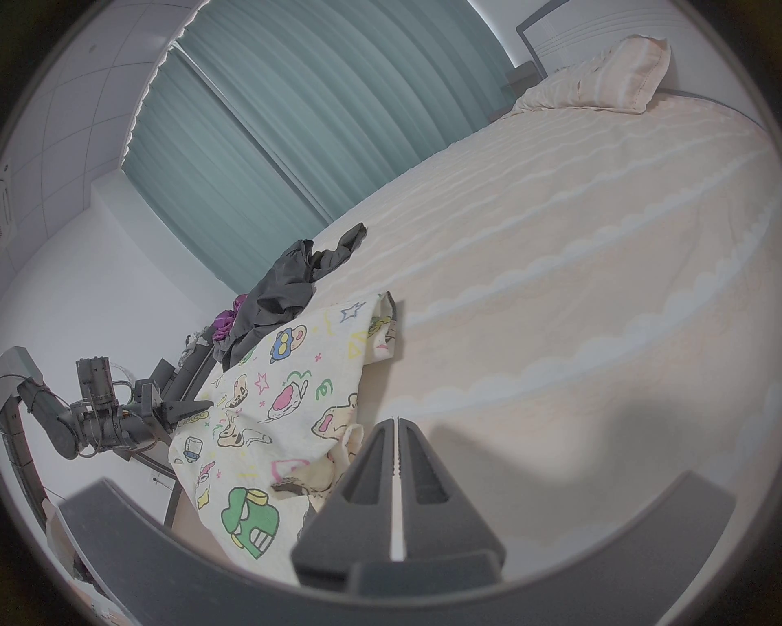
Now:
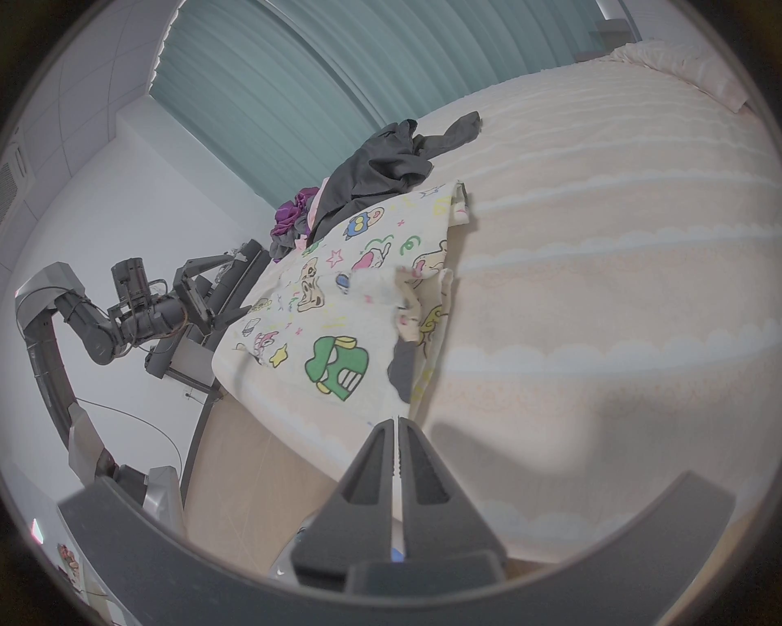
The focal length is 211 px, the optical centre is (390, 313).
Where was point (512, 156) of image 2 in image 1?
[349, 293]
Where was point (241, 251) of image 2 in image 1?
[203, 335]
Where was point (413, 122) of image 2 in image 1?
[308, 242]
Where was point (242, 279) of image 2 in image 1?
[204, 363]
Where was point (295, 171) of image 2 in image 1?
[251, 258]
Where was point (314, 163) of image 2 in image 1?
[268, 250]
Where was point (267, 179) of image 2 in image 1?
[227, 264]
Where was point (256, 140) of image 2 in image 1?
[215, 228]
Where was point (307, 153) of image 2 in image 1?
[260, 241]
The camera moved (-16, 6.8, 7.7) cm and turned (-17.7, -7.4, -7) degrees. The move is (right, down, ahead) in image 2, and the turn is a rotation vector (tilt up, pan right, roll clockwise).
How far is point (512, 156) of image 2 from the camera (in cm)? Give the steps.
Match in image 1: (349, 293)
Lens distortion: too large to triangulate
Estimated depth ≈ 19.6 cm
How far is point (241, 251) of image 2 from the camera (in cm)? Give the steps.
Match in image 1: (203, 335)
Lens distortion: too large to triangulate
Estimated depth ≈ 186.2 cm
